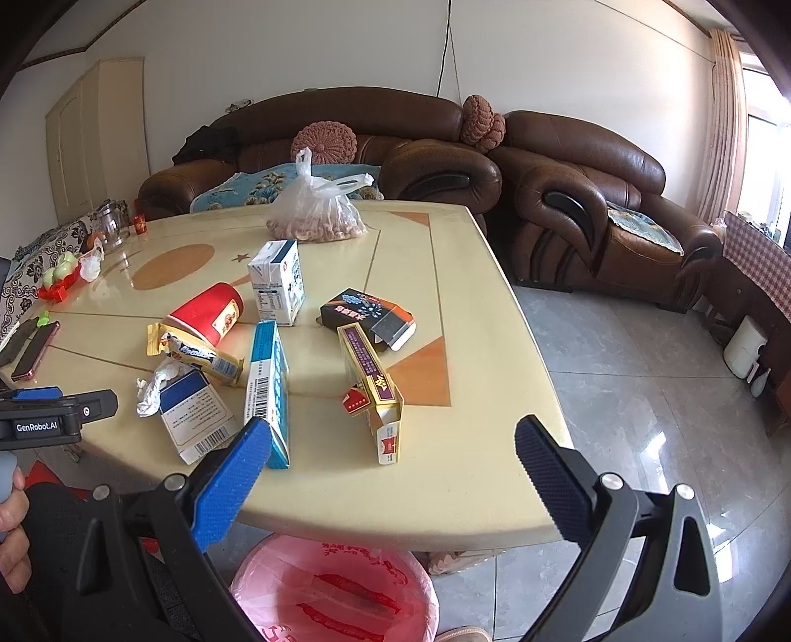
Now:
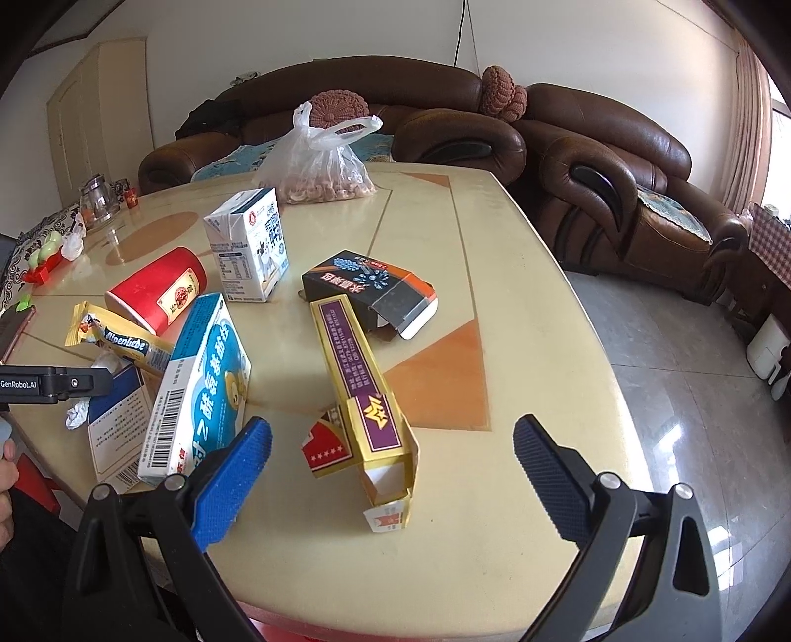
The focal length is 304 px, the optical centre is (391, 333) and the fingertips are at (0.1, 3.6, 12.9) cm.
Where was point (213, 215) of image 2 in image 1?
[255, 262]
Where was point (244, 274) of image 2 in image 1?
[277, 306]
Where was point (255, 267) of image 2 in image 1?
[286, 301]
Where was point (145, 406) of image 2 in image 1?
[214, 398]
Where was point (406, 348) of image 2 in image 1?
[394, 357]
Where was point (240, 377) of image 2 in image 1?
[286, 376]
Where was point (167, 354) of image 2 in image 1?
[228, 362]
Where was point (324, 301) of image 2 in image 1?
[345, 327]
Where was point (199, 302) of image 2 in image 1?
[261, 326]
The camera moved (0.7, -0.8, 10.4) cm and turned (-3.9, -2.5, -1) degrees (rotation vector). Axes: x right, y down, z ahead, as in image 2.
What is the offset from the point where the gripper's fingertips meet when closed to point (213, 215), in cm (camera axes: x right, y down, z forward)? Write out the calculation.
Match in image 1: (255, 262)
Lens distortion: too large to triangulate
Depth: about 19.6 cm
Right of the camera: about -14.0 cm
Down from the camera: about -9.3 cm
Offset = (right, down, depth) - fingertips = (-14.0, -9.3, 19.6) - (0.1, 3.6, 12.9) = (-14.1, -12.9, 6.7) cm
Is that point where the fingertips would close? no
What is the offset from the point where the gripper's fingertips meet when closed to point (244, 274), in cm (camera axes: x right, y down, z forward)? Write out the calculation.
Match in image 1: (277, 306)
Lens distortion: too large to triangulate
Depth: about 22.5 cm
Right of the camera: about -12.0 cm
Down from the camera: about -4.8 cm
Offset = (right, down, depth) - fingertips = (-12.0, -4.8, 22.5) - (0.1, 3.6, 12.9) = (-12.1, -8.4, 9.6) cm
Is that point where the fingertips would close? no
